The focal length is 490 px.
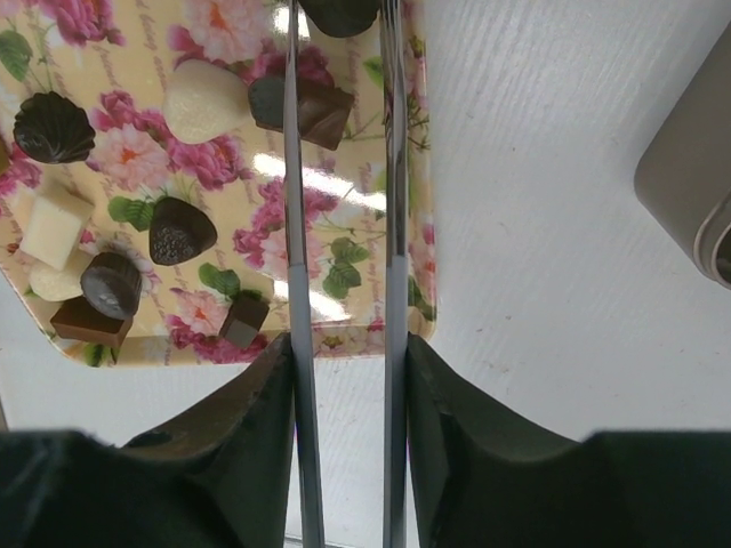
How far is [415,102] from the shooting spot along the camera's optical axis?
0.185 metres

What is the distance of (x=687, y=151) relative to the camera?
181 mm

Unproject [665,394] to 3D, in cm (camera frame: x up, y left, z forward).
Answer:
(-7.0, -17.4, 28.7)

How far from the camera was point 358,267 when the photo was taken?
9.56 inches

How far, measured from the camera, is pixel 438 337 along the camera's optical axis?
10.66 inches

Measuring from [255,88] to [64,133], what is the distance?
8.8 centimetres

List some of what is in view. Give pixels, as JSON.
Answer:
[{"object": "dark chocolate", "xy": [339, 11]}]

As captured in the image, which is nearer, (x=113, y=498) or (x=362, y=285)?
(x=113, y=498)

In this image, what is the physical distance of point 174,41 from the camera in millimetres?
185

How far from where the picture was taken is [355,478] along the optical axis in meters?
0.356

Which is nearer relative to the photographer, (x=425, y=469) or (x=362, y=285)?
(x=425, y=469)

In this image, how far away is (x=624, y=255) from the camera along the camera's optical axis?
234 millimetres

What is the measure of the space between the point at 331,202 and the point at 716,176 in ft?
0.471

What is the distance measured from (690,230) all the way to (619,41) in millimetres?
73

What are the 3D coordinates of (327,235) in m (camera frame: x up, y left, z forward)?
(0.018, 0.018, 0.233)

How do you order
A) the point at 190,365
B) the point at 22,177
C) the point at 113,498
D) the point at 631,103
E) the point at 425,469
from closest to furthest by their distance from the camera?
1. the point at 113,498
2. the point at 425,469
3. the point at 631,103
4. the point at 22,177
5. the point at 190,365

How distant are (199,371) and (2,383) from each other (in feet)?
0.456

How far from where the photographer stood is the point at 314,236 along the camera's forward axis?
0.766 ft
